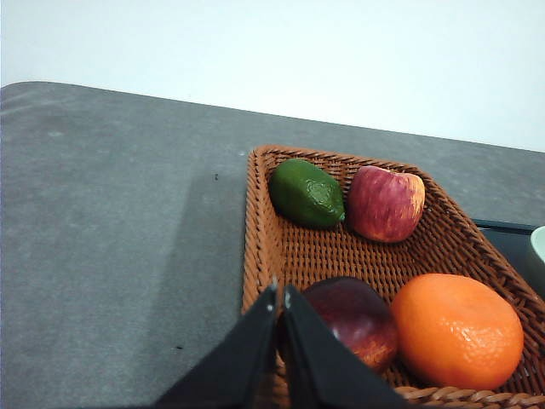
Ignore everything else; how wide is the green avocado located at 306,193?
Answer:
Probably around 0.058 metres.
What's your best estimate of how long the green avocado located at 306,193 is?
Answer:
Around 0.083 metres, longest side.
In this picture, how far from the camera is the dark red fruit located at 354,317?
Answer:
Depth: 0.208 metres.
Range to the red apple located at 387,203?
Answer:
Around 0.343 metres.
